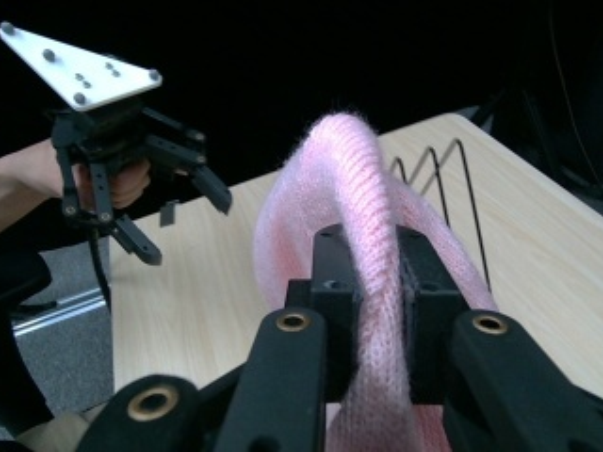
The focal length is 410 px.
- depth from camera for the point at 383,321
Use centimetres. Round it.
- That's 8 centimetres.
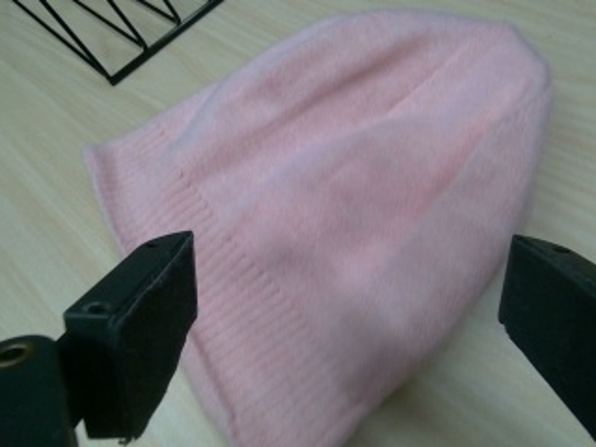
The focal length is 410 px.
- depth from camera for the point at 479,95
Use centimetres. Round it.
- That's 17 centimetres.
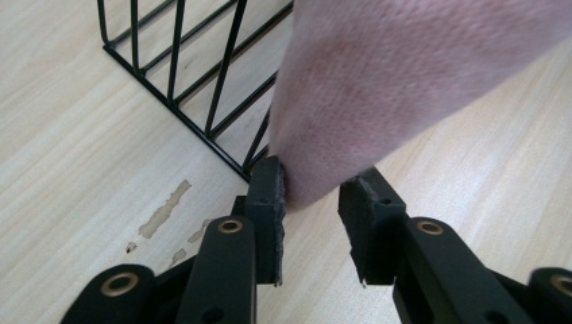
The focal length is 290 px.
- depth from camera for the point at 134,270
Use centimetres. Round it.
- That's 6 centimetres.
